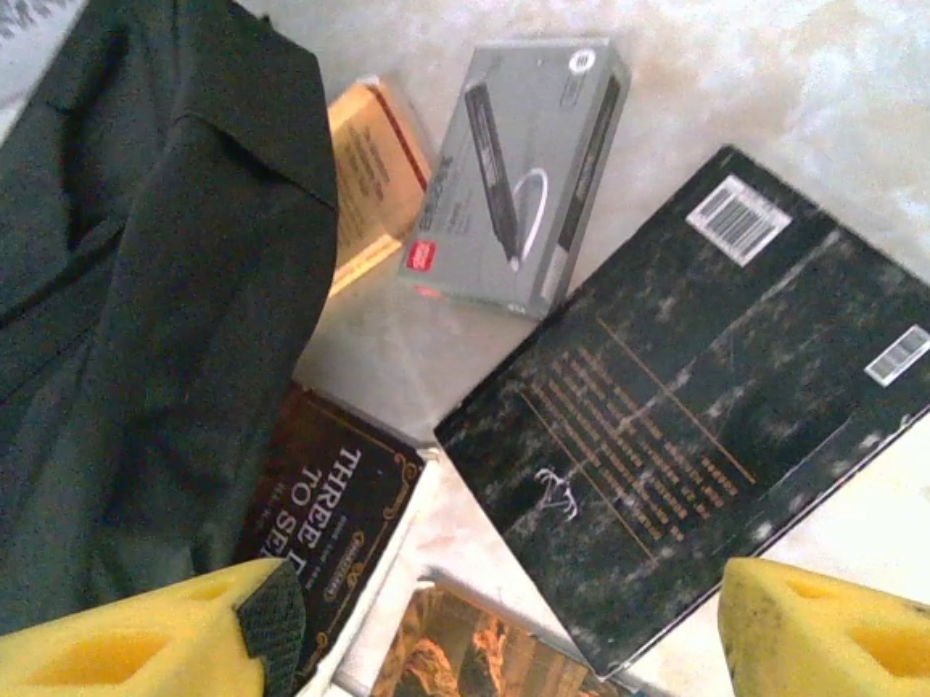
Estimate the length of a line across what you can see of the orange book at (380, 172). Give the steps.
Real span ≈ 11.6 cm
Opposite edges: (379, 79), (381, 261)
Span in pixels = √((381 − 379)² + (261 − 79)²) = 182 px
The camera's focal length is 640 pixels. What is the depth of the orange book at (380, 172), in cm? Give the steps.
Distance from the camera = focal length × real span ÷ span in pixels = 640 × 11.6 ÷ 182 = 40.8 cm
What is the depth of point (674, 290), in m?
0.295
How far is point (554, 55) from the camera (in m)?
0.335
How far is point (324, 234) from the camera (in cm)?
29.6
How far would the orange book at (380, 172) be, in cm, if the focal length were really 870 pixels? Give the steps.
Distance from the camera = focal length × real span ÷ span in pixels = 870 × 11.6 ÷ 182 = 55.5 cm
